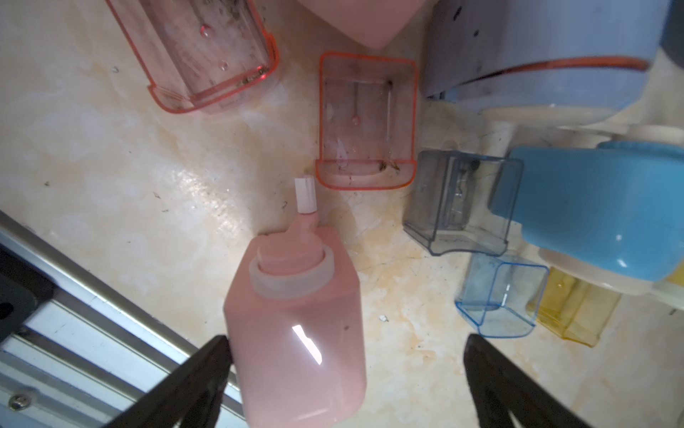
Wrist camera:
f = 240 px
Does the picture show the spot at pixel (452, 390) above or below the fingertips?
below
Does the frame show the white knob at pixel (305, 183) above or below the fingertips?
above
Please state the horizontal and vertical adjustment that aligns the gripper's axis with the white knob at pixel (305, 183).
left 2.3cm / up 3.9cm
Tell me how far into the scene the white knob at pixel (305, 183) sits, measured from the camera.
14.0cm
